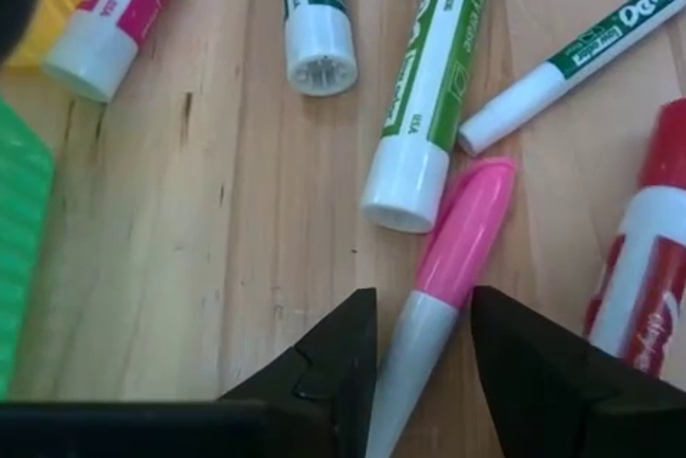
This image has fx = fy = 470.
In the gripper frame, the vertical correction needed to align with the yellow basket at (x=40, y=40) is 6.1 centimetres up.
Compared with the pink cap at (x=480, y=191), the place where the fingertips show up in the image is lower.
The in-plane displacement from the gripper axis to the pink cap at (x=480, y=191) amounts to 1.2 centimetres to the right and 2.6 centimetres up.
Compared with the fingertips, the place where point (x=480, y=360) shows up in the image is lower.
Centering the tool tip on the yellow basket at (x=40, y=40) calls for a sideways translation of 10.6 centimetres to the left.
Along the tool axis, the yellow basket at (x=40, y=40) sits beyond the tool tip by 4.0 centimetres.
